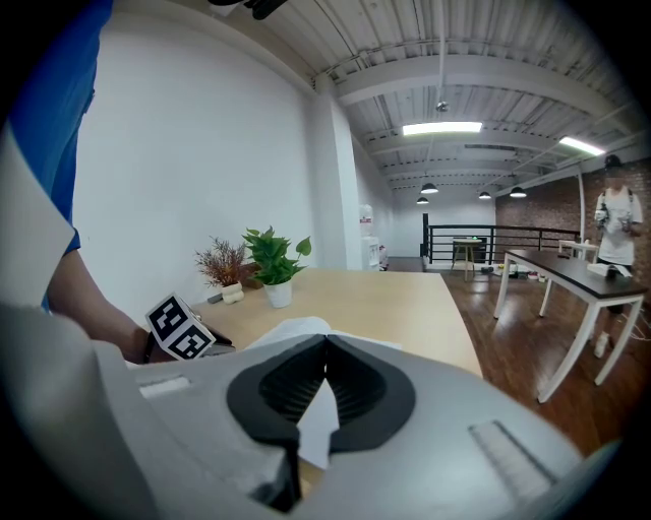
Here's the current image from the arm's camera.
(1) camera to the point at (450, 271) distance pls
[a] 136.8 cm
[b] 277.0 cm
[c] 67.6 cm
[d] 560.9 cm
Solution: [b]
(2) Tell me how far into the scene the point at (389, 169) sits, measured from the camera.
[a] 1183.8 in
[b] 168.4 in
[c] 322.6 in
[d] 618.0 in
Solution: [b]
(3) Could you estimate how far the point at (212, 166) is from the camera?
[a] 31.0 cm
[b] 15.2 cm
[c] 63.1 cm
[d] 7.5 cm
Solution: [c]
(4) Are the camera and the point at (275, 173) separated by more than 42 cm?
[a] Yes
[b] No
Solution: [a]
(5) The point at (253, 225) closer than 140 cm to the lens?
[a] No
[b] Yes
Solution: [b]
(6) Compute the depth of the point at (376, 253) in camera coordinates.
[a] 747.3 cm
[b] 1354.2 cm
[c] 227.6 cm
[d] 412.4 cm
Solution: [c]
